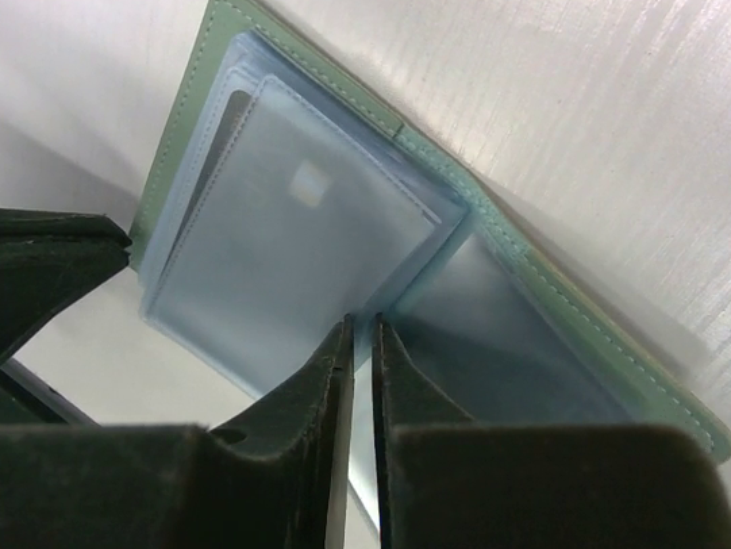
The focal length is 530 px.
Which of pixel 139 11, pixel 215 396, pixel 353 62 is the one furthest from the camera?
pixel 215 396

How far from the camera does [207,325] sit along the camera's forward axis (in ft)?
0.556

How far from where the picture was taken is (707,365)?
4.69 inches

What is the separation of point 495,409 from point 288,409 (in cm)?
7.3

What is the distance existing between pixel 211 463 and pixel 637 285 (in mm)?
109

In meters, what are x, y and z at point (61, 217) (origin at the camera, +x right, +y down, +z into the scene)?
(-0.091, -0.017, 0.161)

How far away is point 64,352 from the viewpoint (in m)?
0.240

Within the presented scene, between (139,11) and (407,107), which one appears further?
(139,11)

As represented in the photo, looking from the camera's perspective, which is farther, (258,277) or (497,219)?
(258,277)

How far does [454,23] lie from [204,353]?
0.127 meters

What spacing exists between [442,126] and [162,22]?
0.284 feet

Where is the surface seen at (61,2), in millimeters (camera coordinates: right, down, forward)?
(-93, -83, 162)

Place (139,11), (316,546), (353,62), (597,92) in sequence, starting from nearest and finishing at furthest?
(316,546) < (597,92) < (353,62) < (139,11)

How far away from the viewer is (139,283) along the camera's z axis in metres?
0.195

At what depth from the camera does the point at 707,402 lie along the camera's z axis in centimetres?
12.2

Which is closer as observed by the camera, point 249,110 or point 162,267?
point 249,110

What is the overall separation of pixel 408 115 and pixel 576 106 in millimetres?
39

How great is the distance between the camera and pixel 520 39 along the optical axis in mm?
110

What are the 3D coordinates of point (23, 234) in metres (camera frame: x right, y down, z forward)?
(-0.097, -0.011, 0.153)

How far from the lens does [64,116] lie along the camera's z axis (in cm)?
18.1

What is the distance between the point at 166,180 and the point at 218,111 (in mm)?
34

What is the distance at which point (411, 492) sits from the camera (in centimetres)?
3.3

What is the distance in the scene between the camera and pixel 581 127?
0.112 m
